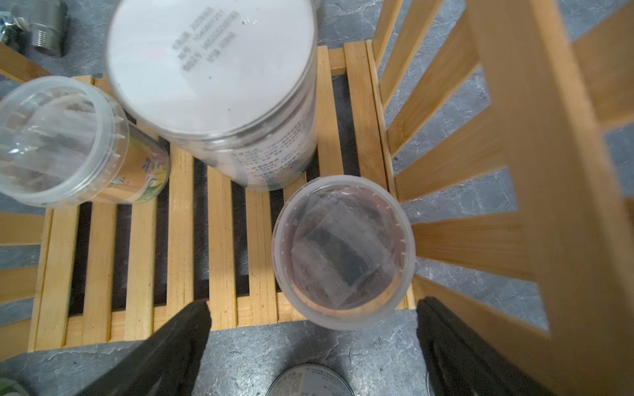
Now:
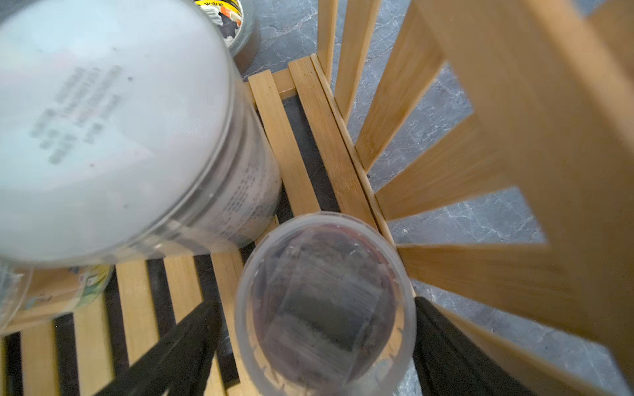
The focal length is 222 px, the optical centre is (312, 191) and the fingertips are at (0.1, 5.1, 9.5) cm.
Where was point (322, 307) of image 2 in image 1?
[340, 246]
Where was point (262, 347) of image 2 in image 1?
[288, 254]
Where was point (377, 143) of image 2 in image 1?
[408, 129]
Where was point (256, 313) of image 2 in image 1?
[292, 229]
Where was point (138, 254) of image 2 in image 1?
[204, 157]
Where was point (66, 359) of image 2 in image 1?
[121, 244]
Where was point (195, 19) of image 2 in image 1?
out of view
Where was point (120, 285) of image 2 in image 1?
[170, 195]
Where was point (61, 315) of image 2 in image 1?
[123, 203]
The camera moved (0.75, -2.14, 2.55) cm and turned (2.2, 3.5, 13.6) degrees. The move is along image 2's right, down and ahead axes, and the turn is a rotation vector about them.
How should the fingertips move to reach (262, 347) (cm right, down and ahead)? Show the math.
In image 1: (288, 254)
Lens distortion: small
Corrected for the turn = (288, 254) rotated by (-2.2, -3.5, -13.6) degrees = (291, 269)
Parallax in y = 269 - 347 = -78 px
Pixels from centre = 269 - 191 = 78 px
Depth = (focal length × move down - pixels from centre × move ahead) / parallax = (222 × (-2.14) - 78 × 2.55) / (-78) = (-475.08 - 198.9) / (-78) = -673.98 / (-78) = 8.6 cm
Right of the camera ≈ -2.0 cm
Down from the camera ≈ 5.7 cm
Offset = (right, down, depth) - fingertips = (-2.0, 5.7, 8.6) - (0.1, 5.1, 9.5) = (-2.1, 0.6, -0.9) cm
Would closing now pinch that exact spot? maybe
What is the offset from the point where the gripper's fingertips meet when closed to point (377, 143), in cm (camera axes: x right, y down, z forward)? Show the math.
In image 1: (408, 129)
Lens distortion: small
Corrected for the turn = (408, 129) rotated by (-2.2, -3.5, -13.6) degrees = (376, 121)
Parallax in y = 121 - 143 = -22 px
Pixels from centre = 121 - 191 = -70 px
Depth = (focal length × move down - pixels from centre × move ahead) / parallax = (222 × (-2.14) - (-70) × 2.55) / (-22) = (-475.08 - (-178.5)) / (-22) = -296.58 / (-22) = 13.5 cm
Right of the camera ≈ 4.0 cm
Down from the camera ≈ -2.7 cm
Offset = (right, down, depth) - fingertips = (4.0, -2.7, 13.5) - (0.1, 5.1, 9.5) = (3.9, -7.8, 4.0) cm
Would closing now pinch that exact spot? no
